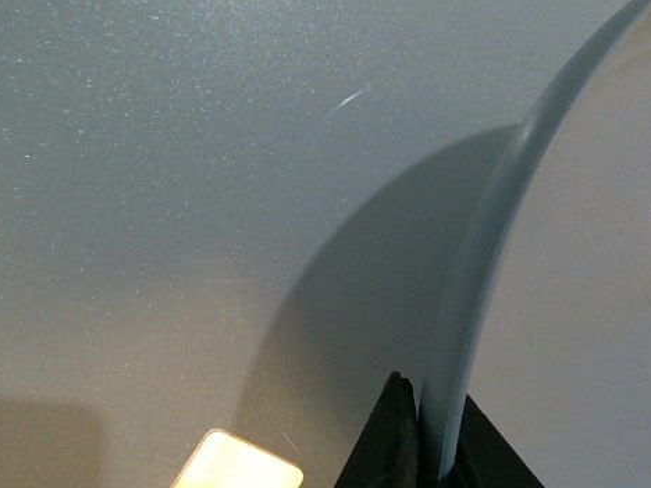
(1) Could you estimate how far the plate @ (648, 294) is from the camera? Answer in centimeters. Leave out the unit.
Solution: 14.0
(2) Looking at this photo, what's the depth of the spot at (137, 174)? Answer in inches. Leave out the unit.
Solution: 5.2
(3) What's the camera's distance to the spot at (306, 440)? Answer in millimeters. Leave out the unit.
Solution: 149
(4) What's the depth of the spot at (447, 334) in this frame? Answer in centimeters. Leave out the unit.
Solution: 8.3
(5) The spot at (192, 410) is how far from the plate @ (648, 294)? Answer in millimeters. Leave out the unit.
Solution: 122
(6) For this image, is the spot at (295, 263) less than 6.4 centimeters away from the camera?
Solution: no
